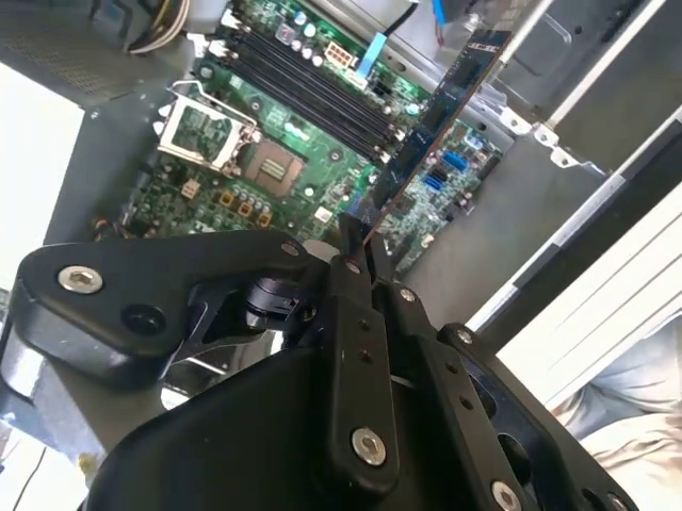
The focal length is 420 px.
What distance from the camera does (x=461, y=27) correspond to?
278 millimetres

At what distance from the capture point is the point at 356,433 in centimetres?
6.3

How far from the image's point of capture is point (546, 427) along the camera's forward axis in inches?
3.55

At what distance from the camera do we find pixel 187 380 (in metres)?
0.285

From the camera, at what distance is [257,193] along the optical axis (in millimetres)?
369

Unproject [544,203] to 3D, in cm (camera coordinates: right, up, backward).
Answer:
(13.8, 3.4, -28.3)

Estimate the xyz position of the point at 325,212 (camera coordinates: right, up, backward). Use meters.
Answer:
(-0.013, 0.038, -0.379)

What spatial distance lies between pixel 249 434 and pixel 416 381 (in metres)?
0.039

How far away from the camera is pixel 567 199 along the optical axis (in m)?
0.265

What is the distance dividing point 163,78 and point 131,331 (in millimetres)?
285

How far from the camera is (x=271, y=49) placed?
12.17 inches

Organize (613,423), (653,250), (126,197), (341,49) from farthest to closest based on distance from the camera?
(613,423)
(653,250)
(126,197)
(341,49)

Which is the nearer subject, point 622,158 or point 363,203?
point 363,203

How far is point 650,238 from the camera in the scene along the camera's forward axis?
415 millimetres

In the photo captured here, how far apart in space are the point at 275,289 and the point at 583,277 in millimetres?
427

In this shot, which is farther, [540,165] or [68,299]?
[540,165]
